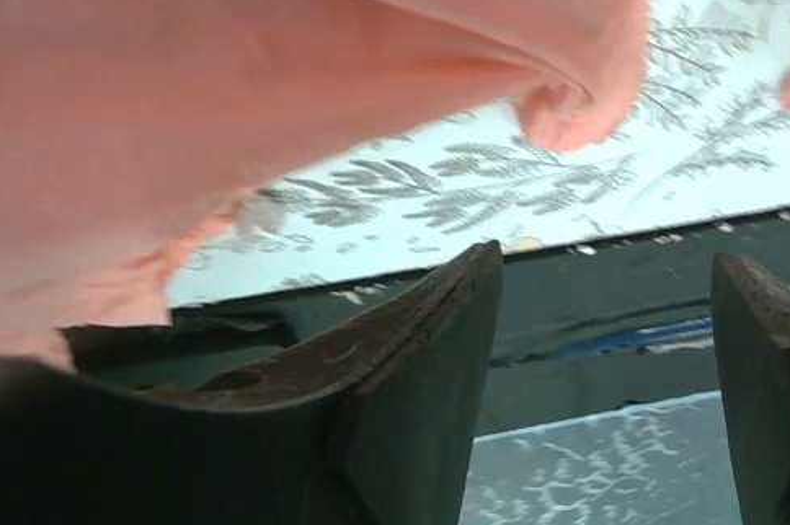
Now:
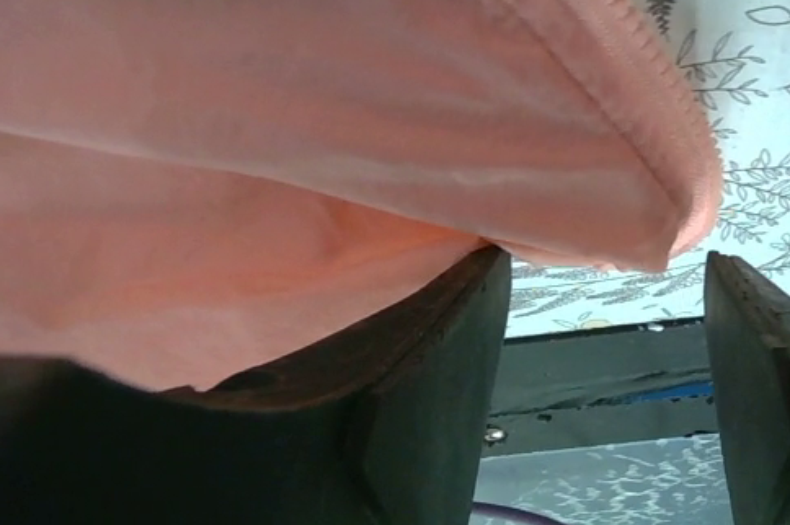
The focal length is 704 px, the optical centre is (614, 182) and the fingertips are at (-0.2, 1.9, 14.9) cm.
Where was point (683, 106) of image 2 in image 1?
out of view
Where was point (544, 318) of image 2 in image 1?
[475, 236]
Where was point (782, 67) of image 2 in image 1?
out of view
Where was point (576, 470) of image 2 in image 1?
[503, 470]
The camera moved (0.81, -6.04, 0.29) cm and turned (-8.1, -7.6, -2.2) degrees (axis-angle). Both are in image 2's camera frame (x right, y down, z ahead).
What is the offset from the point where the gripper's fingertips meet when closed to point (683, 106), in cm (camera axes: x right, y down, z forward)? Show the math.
Same point in image 1: out of view, so can't triangulate
Depth by eye: about 13.2 cm
Right of the camera = (x - centre x) * depth / focal length = (683 - 614) * 13.2 / 704 = 1.3 cm
Down from the camera = (y - centre y) * depth / focal length = (106 - 182) * 13.2 / 704 = -1.4 cm
Offset = (right, down, depth) - fingertips = (1.3, -1.4, 13.2) - (-0.2, 1.9, 14.9) = (1.5, -3.3, -1.7) cm
If I closed now, would that point be between the fingertips? no
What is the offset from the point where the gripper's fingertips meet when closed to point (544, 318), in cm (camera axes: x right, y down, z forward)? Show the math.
Same point in image 1: (475, 236)
Lens distortion: small
With the camera's turn undone = (475, 236) rotated by (8.1, 7.6, 2.2) degrees = (570, 133)
Shift in y = 133 - 318 = -185 px
Pixels from centre = 133 - 182 = -49 px
Depth = (focal length * move down - pixels from centre * move ahead) / shift = (704 * (-6.04) - (-49) * 0.29) / (-185) = (-4252.16 - (-14.21)) / (-185) = -4237.95 / (-185) = 22.9 cm
Right of the camera = (x - centre x) * depth / focal length = (544 - 614) * 22.9 / 704 = -2.3 cm
Down from the camera = (y - centre y) * depth / focal length = (318 - 182) * 22.9 / 704 = 4.4 cm
Offset = (right, down, depth) - fingertips = (-2.3, 4.4, 22.9) - (-0.2, 1.9, 14.9) = (-2.1, 2.5, 8.0) cm
If I closed now, would that point be between the fingertips? no
